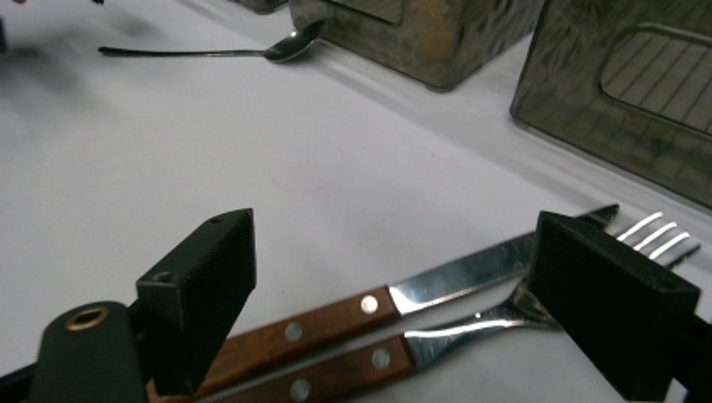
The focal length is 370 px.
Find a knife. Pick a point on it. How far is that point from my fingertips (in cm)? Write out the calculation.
Where the fingertips would meet: pixel (384, 222), depth ≈ 11.2 cm
Knife: pixel (313, 331), depth ≈ 12.3 cm
Forward = object depth - fingertip depth = 12.3 - 11.2 = 1.1 cm
Right of the fingertips ≈ -2.3 cm
Down from the fingertips ≈ 3.7 cm
Distance = √(forward² + right² + down²) = √(1.1² + (-2.3)² + 3.7²) = 4.5 cm
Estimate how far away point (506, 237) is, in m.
0.152
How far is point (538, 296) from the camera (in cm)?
9.0
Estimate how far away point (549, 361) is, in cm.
12.0
